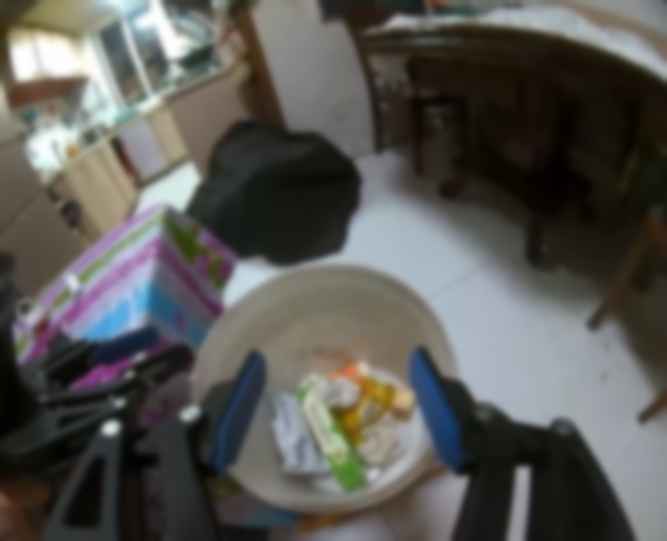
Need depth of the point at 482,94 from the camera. It's roughly 56.0 cm from the lens.
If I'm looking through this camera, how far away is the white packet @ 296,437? It's about 31.6 cm away.
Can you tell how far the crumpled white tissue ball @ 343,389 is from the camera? The crumpled white tissue ball @ 343,389 sits about 36.2 cm away.
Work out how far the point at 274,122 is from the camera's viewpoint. Looks like 143.3 cm.
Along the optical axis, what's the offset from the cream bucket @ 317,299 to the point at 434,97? Looks like 81.0 cm.
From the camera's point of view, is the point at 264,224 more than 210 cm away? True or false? False
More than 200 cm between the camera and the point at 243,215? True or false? False
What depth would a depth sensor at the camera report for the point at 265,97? Looks like 133.3 cm.
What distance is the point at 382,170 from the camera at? Around 147.2 cm.
